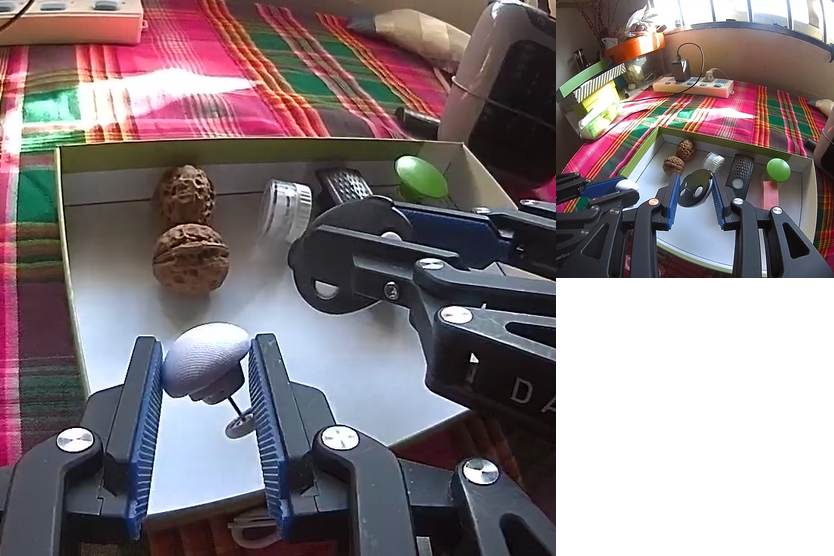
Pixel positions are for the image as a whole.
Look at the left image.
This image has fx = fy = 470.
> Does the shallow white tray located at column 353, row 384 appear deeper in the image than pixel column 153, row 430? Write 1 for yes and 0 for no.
1
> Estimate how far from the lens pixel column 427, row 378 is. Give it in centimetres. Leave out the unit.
10.0
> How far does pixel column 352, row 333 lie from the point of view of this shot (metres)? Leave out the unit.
0.200
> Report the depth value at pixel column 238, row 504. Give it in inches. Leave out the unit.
4.5
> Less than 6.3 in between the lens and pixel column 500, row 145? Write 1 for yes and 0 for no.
0
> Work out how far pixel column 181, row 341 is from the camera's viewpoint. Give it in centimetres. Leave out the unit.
11.4
